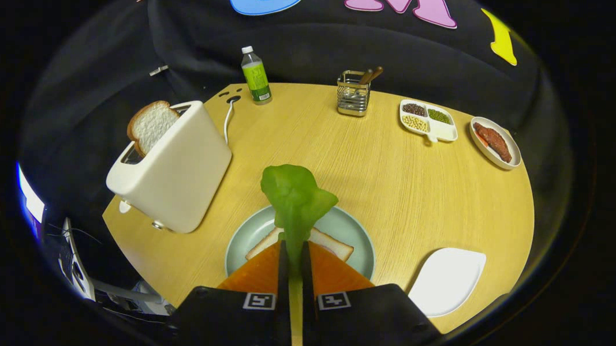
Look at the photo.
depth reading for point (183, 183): 24.3 centimetres
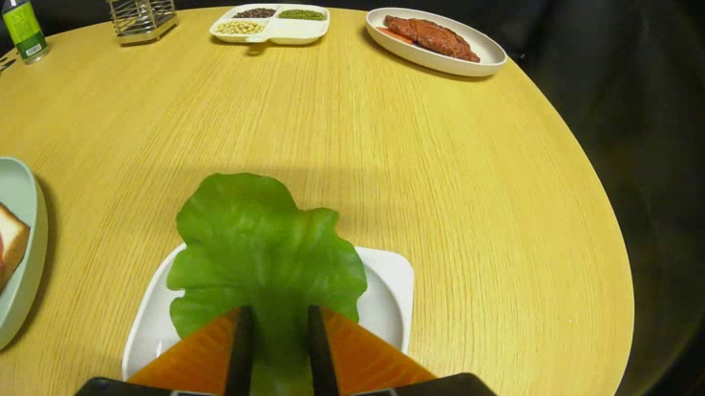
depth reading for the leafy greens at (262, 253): 15.6 centimetres
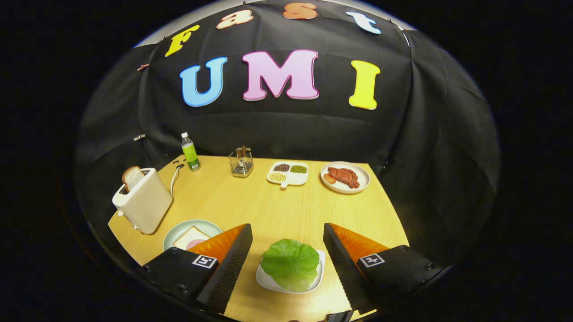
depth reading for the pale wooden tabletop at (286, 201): 46.4 centimetres
